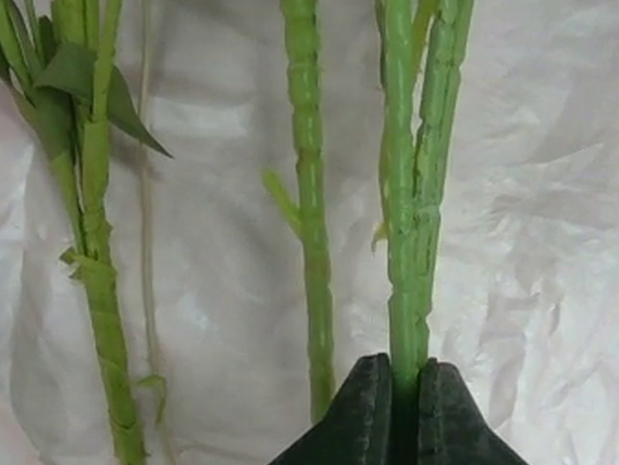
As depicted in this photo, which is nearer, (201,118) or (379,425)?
(379,425)

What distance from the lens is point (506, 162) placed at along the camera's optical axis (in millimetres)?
187

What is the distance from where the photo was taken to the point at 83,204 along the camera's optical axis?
0.595 feet

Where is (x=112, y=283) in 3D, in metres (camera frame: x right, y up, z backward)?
(-0.043, -0.012, -0.185)

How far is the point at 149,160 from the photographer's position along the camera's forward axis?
19.0cm

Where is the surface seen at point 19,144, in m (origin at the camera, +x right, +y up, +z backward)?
(-0.065, 0.020, -0.191)

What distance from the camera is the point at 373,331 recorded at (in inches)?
7.38

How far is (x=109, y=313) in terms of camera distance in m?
0.183

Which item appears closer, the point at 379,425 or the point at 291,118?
the point at 379,425

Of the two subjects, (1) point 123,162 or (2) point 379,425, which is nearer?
(2) point 379,425

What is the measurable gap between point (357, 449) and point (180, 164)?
0.106 m

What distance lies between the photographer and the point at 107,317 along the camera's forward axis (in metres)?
0.183

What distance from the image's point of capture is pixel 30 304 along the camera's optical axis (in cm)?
18.9

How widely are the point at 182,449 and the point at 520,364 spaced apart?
0.271 ft

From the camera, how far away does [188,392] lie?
0.188 m

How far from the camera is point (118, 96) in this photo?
0.175 meters

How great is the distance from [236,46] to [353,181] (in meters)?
0.041

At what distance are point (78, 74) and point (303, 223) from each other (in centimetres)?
5.5

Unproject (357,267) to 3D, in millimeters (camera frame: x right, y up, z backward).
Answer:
(12, -8, -187)

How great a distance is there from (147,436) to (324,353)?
0.151 feet

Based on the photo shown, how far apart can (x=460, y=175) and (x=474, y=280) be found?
0.025 meters
